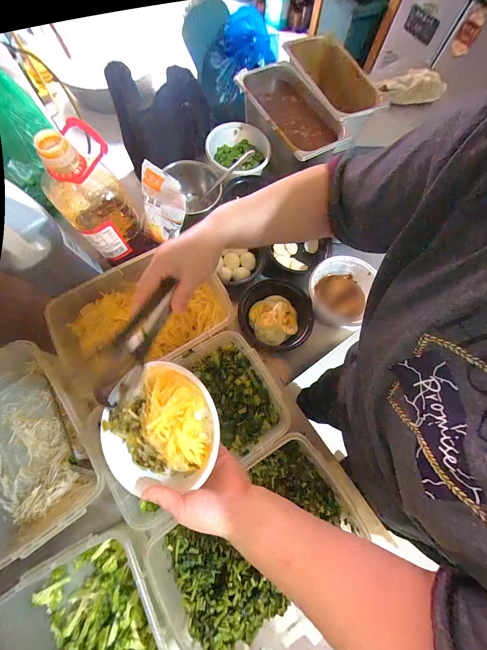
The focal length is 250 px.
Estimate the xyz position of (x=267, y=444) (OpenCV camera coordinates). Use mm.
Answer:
(40, 197, 414)

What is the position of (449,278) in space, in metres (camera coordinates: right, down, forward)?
(0.173, -0.039, 0.210)

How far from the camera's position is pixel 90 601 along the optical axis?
416 mm

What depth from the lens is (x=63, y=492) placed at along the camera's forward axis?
1.424 feet

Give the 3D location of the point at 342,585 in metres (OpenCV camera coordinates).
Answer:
(0.092, 0.241, 0.231)

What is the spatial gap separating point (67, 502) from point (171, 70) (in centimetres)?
93.9

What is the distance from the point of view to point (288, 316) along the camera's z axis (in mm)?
575

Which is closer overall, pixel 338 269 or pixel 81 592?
pixel 81 592

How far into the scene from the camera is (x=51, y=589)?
41.0 centimetres

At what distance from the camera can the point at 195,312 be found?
532mm

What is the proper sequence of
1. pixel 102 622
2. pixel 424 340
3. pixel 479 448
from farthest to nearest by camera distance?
pixel 102 622, pixel 424 340, pixel 479 448

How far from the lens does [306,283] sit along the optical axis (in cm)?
59.1

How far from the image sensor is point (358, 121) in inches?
25.37

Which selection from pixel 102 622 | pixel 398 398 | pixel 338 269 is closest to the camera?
pixel 398 398

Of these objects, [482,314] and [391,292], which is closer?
[482,314]

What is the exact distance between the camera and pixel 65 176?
1.243 feet

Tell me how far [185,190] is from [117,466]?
66.5 cm

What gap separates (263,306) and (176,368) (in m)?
0.30

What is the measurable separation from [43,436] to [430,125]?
0.72 m

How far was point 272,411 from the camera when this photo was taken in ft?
1.52

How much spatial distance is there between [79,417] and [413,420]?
475mm

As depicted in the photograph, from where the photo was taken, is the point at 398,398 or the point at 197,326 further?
the point at 197,326

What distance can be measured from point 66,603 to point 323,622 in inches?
17.91
